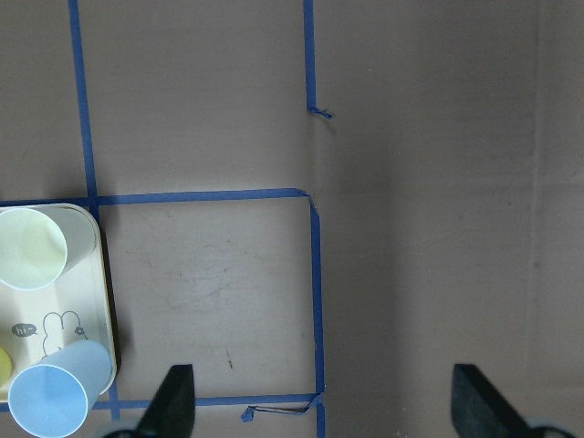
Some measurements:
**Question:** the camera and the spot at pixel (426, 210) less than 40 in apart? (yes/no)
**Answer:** yes

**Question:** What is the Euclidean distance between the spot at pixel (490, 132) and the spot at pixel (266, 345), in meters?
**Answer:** I get 0.338 m.

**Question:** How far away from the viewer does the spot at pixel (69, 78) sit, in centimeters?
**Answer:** 44.1 cm.

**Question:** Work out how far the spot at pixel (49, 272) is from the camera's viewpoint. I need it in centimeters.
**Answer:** Depth: 45.1 cm.

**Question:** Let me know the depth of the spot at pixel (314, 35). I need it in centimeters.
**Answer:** Maybe 43.5 cm.

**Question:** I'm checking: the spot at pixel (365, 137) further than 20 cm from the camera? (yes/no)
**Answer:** yes

